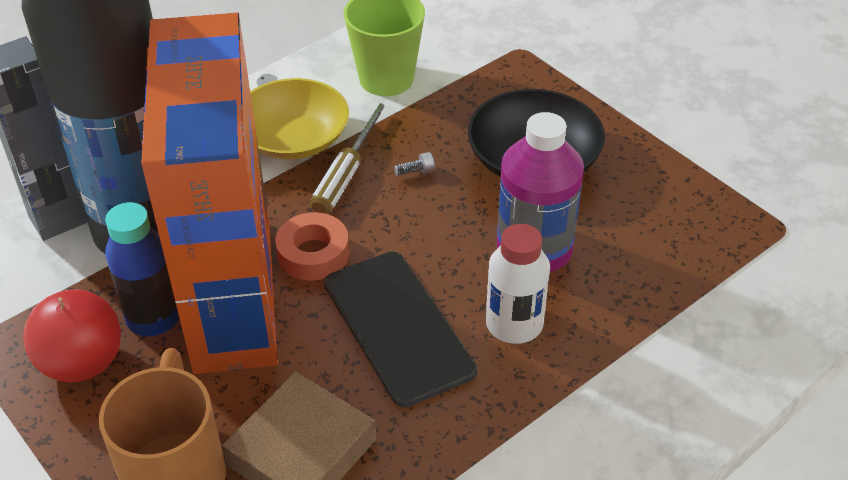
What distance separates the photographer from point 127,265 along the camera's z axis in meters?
0.84

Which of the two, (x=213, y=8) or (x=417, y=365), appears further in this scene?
(x=213, y=8)

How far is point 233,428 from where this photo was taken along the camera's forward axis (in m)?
0.84

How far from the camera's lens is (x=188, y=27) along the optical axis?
810 millimetres

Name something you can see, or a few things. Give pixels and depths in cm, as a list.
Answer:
- screwdriver (341, 171): 99.8 cm
- bottle (542, 186): 87.4 cm

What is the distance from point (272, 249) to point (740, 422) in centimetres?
40.2

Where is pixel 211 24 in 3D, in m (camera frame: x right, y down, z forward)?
(-0.152, -0.154, 0.813)

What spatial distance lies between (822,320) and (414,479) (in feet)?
1.17

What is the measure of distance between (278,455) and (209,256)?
14.6 centimetres

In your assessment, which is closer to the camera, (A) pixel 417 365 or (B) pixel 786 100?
(A) pixel 417 365

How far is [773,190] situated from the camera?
3.321 feet

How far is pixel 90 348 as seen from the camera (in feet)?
2.72

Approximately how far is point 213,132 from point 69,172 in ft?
0.86

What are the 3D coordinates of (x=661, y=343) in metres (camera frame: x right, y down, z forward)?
(0.186, 0.081, 0.893)

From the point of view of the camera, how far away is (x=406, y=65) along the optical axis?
1.08 metres

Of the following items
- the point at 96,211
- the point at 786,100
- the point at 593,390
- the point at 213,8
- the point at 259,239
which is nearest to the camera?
the point at 259,239

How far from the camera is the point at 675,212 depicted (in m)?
0.99

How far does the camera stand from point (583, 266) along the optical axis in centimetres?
94.7
